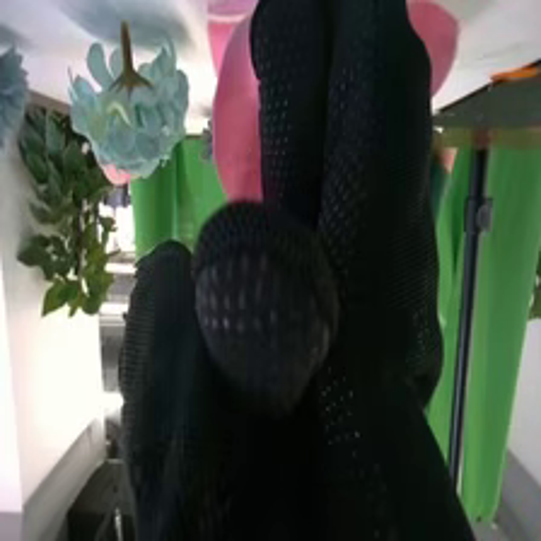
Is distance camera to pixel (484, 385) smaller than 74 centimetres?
No.
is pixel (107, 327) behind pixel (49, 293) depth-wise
Yes.
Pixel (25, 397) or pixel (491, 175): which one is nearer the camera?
Pixel (491, 175).
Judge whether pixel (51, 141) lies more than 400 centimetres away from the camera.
No.
